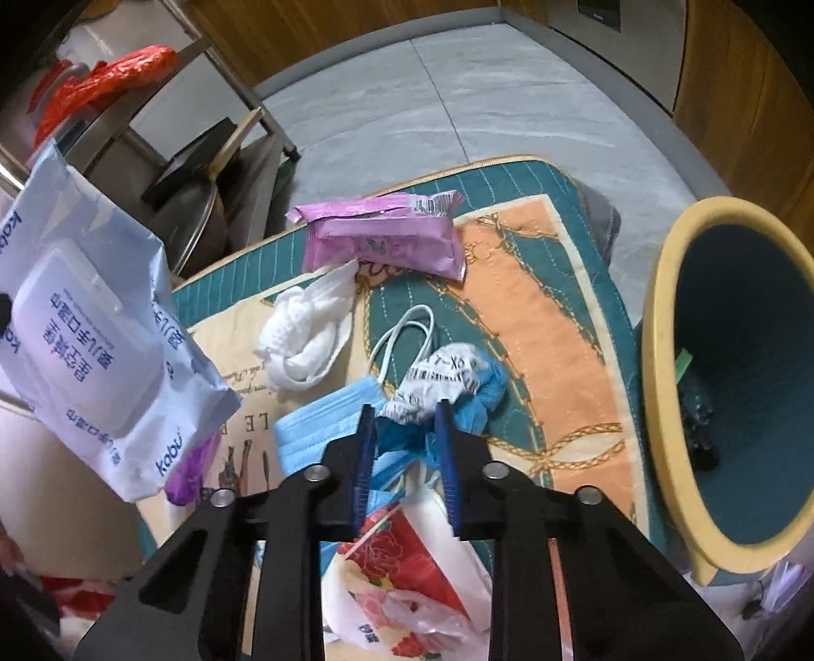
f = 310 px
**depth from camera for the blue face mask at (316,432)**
Roughly 15.8 centimeters.

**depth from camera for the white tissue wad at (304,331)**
Roughly 18.6 centimeters.

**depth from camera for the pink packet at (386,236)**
Roughly 18.0 centimeters.

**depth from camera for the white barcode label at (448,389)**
Roughly 13.8 centimeters.

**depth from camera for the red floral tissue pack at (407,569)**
Roughly 11.1 centimeters.

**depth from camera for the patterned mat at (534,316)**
Roughly 17.1 centimeters.

